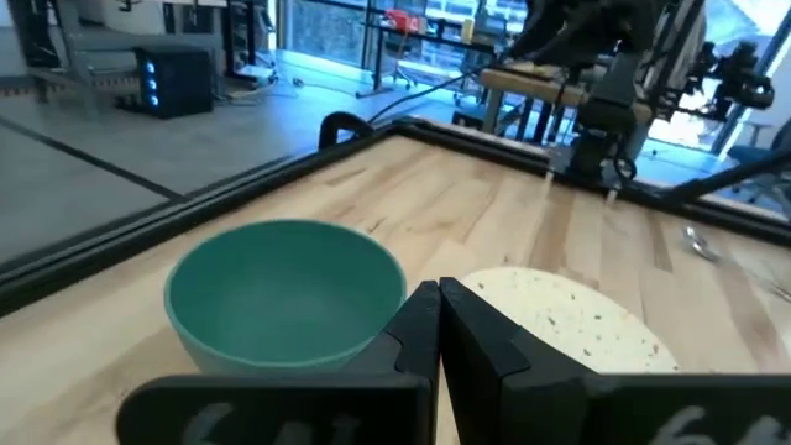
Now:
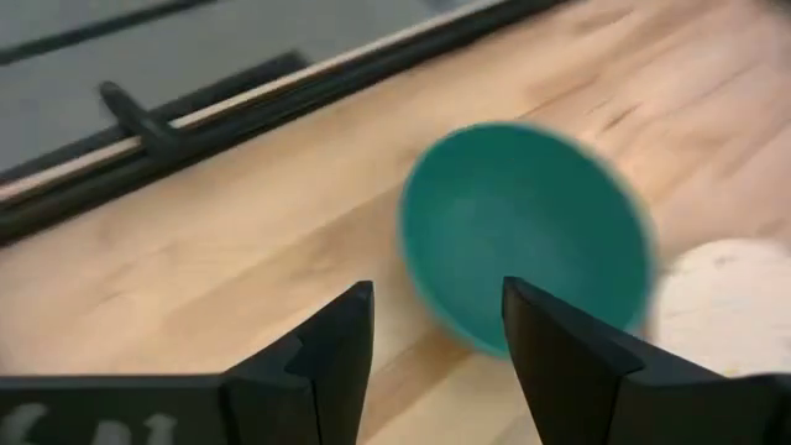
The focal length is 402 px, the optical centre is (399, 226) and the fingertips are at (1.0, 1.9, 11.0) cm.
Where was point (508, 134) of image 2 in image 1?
[268, 228]
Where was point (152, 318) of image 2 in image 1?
out of view
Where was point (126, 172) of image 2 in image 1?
out of view
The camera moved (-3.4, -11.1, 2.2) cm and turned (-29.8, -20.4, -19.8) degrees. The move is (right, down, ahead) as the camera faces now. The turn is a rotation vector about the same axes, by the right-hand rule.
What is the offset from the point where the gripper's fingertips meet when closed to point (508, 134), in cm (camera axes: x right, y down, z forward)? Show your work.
In image 1: (268, 228)
Lens distortion: small
Without the rotation = (268, 228) rotated by (29.8, 20.4, 19.8) degrees = (455, -20)
Parallax in y = -20 - 134 = -154 px
Pixels from centre = -20 - 226 = -246 px
Depth = (focal length · move down - pixels from centre · move ahead) / parallax = (402 · (-11.1) - (-246) · 2.2) / (-154) = (-4462.2 - (-541.2)) / (-154) = -3921 / (-154) = 25.5 cm
Right of the camera = (x - centre x) · depth / focal length = (508 - 399) · 25.5 / 402 = 6.9 cm
Down from the camera = (y - centre y) · depth / focal length = (134 - 226) · 25.5 / 402 = -5.8 cm
Offset = (right, down, depth) - fingertips = (6.9, -5.8, 25.5) - (1.0, 1.9, 11.0) = (5.9, -7.7, 14.5) cm
If I closed now, would that point be between the fingertips? no
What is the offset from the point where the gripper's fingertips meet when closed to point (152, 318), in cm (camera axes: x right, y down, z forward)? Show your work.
In image 1: out of view, so can't triangulate
Depth ≈ 24.0 cm
Right of the camera ≈ -14.9 cm
Down from the camera ≈ 5.5 cm
Offset = (right, down, depth) - fingertips = (-14.9, 5.5, 24.0) - (1.0, 1.9, 11.0) = (-15.9, 3.6, 13.0) cm
If I closed now, would that point be between the fingertips? no
